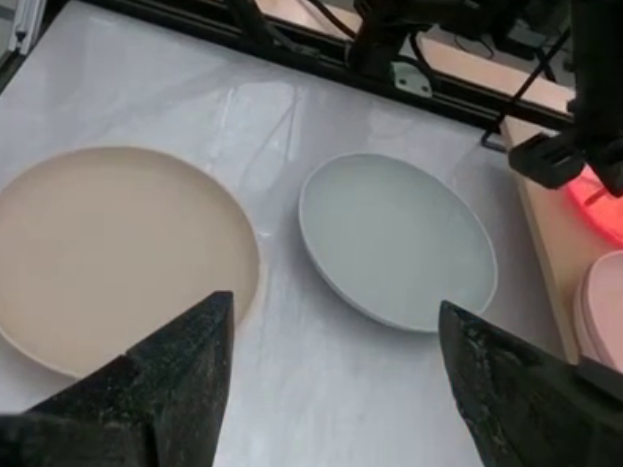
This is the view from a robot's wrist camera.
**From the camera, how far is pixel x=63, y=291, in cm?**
Somewhere near 34.1 cm.

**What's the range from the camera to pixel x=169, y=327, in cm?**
Close to 8.7 cm.

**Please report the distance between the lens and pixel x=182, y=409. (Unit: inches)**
About 2.8 in from the camera.

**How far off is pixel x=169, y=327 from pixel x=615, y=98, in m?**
My estimate is 0.401 m.

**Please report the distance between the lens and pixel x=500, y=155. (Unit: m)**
0.628 m from the camera.

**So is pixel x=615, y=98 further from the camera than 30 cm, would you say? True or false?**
true

